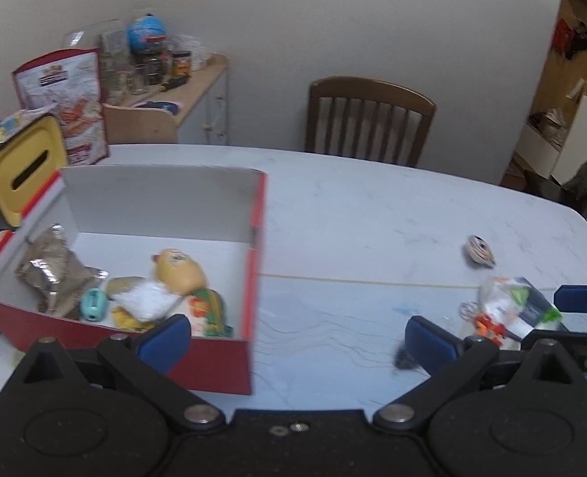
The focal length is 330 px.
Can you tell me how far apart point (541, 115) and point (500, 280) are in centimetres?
295.0

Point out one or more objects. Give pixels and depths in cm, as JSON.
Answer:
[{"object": "red box", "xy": [218, 358], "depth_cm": 23.1}]

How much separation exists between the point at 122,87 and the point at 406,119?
37.00 inches

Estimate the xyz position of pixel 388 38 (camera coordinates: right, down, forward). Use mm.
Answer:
(336, -715, 1001)

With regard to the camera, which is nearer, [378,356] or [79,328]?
[79,328]

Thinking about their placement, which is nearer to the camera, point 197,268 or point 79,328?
point 79,328

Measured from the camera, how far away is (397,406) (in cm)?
6.0

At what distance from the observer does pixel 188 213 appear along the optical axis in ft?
1.32

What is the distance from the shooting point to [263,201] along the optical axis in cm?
33.3

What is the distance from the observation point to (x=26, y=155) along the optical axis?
0.38m

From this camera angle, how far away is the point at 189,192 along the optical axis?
1.257 ft

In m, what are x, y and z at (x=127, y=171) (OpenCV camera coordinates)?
(-0.202, -0.081, 0.363)

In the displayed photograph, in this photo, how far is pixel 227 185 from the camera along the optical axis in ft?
1.24

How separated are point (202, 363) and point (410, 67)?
121.6 centimetres

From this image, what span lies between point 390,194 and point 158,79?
75.9 centimetres

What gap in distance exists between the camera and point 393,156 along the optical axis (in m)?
1.21

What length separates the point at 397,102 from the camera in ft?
3.45
